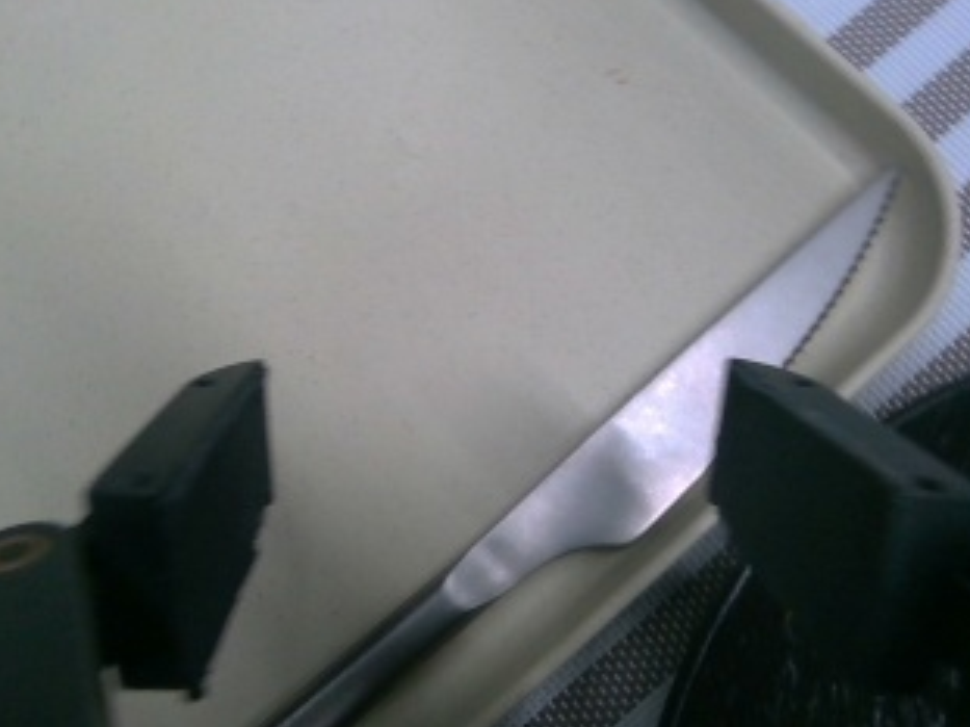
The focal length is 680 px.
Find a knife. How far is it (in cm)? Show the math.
Position in the image: (606, 494)
Endpoints: (575, 450), (646, 529)
Size in the image = √((646 - 575)² + (529 - 450)²) = 106 px
True size ≈ 2.1 cm
Depth = focal length × true size / size in the image = 680 × 2.1 / 106 = 13.5 cm
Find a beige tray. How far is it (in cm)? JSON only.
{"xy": [438, 198], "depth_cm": 15.4}
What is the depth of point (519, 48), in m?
0.160
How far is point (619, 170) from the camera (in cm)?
15.3
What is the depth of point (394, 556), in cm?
14.1
